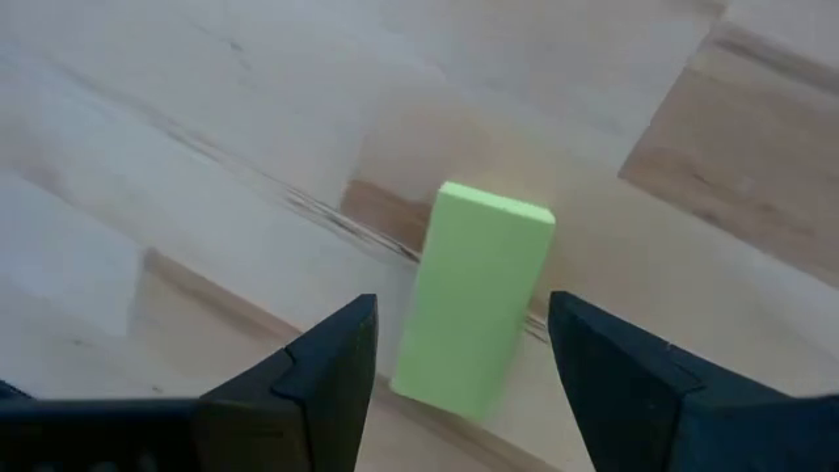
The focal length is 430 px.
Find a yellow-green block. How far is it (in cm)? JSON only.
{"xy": [490, 230], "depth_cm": 10.5}
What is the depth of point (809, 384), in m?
0.115
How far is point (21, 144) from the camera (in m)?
0.147
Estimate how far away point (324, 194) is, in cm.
12.8
